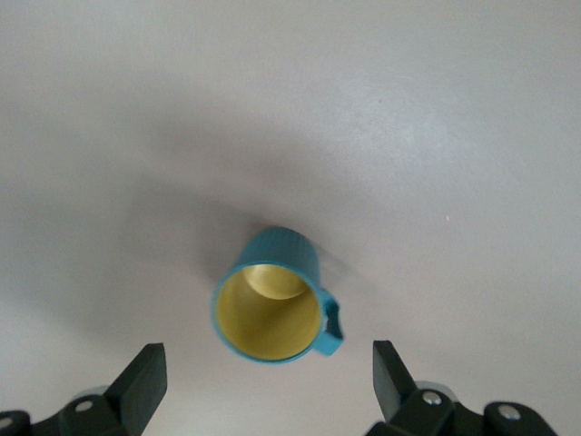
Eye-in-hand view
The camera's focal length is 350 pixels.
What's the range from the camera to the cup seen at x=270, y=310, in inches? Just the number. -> 12.3
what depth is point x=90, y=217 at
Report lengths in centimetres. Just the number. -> 33.3
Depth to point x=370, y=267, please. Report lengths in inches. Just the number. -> 12.9
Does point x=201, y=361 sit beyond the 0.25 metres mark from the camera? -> yes
